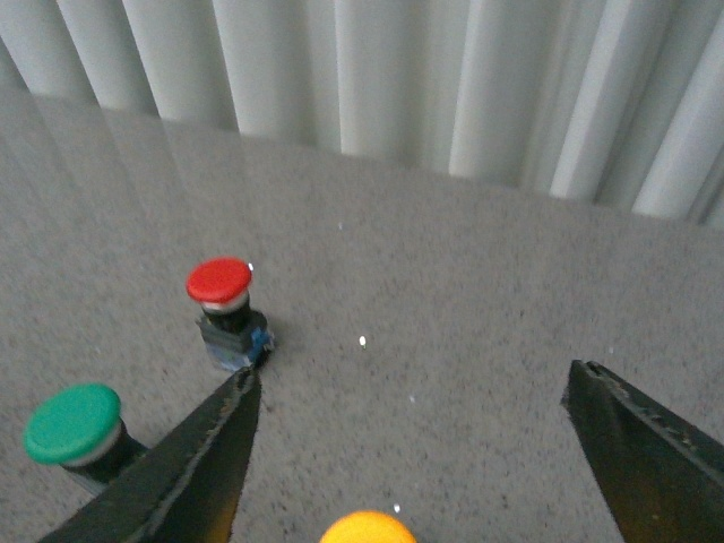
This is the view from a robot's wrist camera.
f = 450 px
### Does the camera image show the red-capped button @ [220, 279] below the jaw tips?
No

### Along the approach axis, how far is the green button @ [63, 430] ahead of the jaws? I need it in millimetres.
~58 mm

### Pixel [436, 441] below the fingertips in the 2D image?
Yes

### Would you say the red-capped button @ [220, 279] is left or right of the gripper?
Left

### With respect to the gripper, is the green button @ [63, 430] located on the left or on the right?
Left

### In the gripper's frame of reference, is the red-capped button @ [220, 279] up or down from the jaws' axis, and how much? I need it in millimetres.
Down: 64 mm

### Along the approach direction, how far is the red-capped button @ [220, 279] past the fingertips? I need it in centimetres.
~15.2 cm

